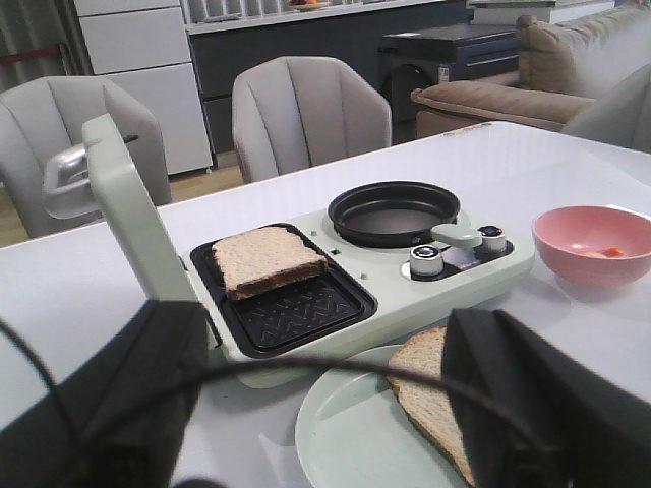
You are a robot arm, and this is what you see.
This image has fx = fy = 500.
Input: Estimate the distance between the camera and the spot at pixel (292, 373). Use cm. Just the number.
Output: 44.6
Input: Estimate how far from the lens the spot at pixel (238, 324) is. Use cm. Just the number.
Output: 46.9
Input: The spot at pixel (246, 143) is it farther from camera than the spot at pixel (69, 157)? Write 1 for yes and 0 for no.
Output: 1
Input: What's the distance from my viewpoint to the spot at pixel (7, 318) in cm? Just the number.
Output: 63.2
